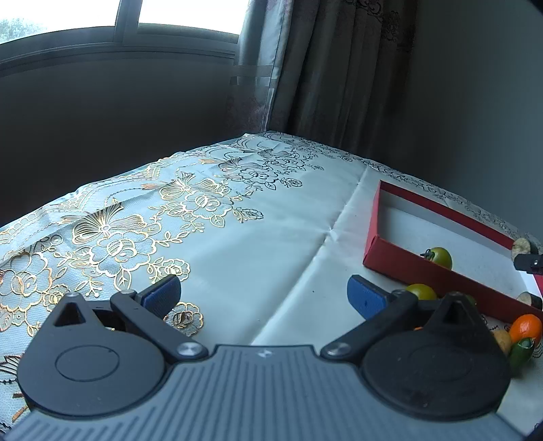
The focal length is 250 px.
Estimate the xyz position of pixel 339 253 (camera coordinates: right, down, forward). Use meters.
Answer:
(0.074, 0.038, 0.243)

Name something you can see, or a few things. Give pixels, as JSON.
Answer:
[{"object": "orange fruit", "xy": [525, 327]}]

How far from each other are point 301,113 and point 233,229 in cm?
58.9

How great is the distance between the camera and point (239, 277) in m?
0.192

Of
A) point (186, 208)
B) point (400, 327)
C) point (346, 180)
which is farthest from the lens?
point (346, 180)

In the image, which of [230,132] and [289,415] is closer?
[289,415]

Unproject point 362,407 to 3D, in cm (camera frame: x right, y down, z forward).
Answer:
(2.1, 4.1, 3.9)

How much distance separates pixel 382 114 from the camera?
1.053 meters

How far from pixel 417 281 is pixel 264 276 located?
146mm

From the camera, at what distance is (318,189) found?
372 millimetres

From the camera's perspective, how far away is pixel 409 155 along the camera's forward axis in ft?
3.738

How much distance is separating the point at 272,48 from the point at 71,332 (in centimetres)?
76.1

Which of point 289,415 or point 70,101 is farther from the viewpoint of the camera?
point 70,101

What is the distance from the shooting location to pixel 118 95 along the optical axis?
578mm

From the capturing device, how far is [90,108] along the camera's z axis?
54.2cm

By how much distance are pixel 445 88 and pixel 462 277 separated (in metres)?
1.216

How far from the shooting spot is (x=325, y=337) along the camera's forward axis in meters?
0.154

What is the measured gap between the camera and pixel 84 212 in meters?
0.219
